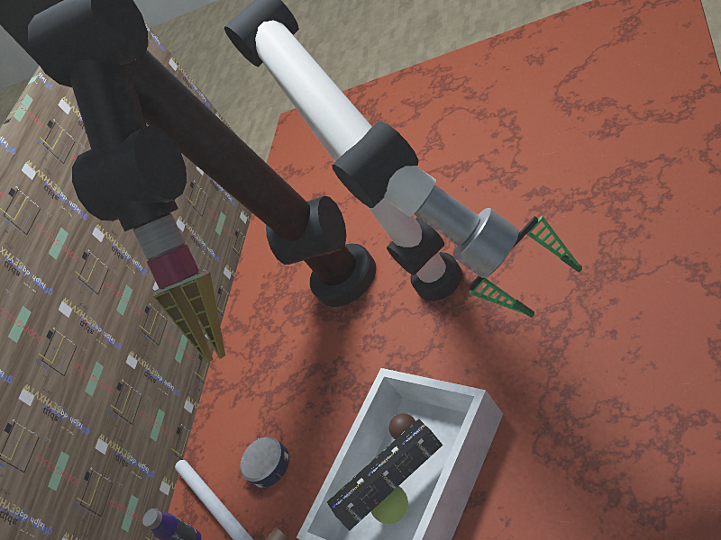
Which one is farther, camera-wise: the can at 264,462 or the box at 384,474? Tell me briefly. The more distant is the can.
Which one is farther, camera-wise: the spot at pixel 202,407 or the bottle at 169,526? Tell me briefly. The more distant is the spot at pixel 202,407.
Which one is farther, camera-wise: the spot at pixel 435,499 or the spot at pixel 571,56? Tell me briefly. The more distant is the spot at pixel 571,56.
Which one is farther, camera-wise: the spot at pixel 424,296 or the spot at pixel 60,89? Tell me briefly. The more distant is the spot at pixel 60,89.
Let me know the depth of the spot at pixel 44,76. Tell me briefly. 163 cm from the camera.
